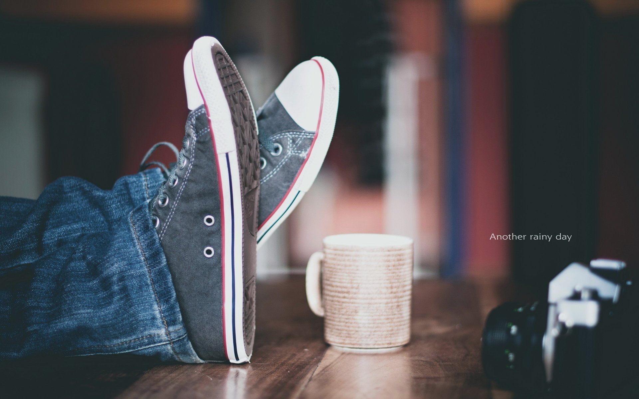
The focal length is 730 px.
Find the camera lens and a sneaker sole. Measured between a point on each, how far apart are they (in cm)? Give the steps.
Camera lens: at (516, 346), depth ≈ 51.8 cm
Sneaker sole: at (232, 187), depth ≈ 61.8 cm
Offset in the image plane ≈ 24.1 cm
Depth offset = 61.8 − 51.8 = 10.0 cm
Total distance = √(offset in the image plane² + depth offset²) = √(24.1² + 10.0²) = 26.1 cm
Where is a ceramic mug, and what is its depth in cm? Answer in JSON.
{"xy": [362, 290], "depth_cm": 65.8}
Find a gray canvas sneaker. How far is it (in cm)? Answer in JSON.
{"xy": [213, 210], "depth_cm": 62.7}
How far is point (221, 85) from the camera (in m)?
0.619
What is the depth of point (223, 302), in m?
0.625
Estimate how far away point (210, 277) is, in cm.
62.8
